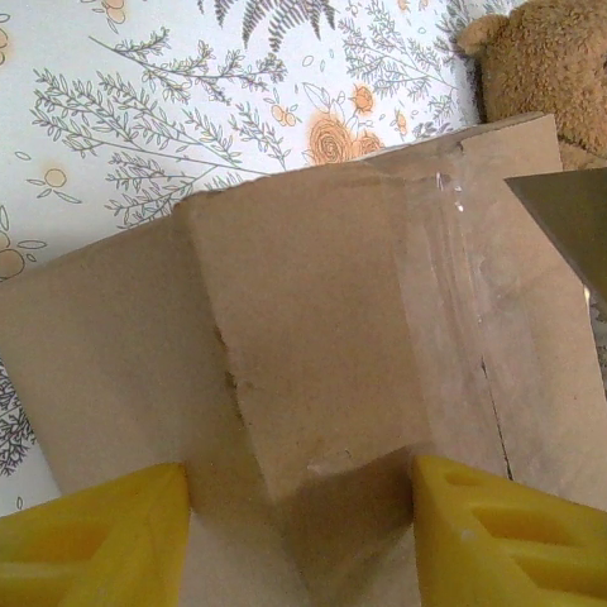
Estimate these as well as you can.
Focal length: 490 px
> After a top-bottom mirror of this image, would the bare blade sit in the left or right half?
right
> After spinning the image a half circle, would the bare blade lie left or right of centre?
left
